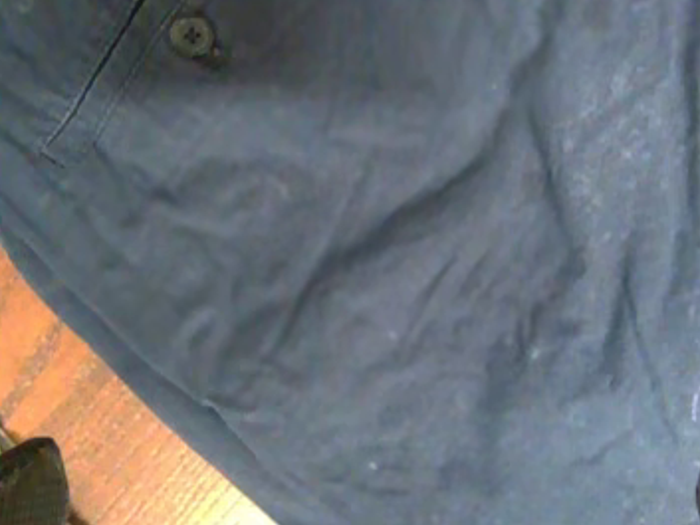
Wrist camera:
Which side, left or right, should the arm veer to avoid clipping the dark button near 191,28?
right

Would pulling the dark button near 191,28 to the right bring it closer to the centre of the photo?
yes

